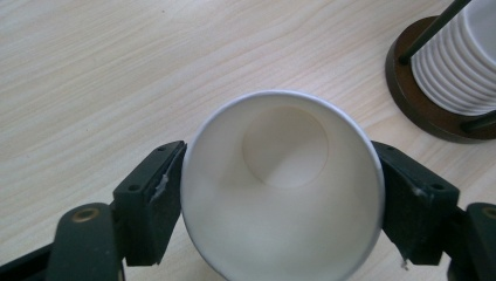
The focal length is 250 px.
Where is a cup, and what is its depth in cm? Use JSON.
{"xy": [283, 184], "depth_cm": 13.1}
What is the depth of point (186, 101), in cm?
18.6
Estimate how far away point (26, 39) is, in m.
0.20
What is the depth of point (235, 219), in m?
0.10
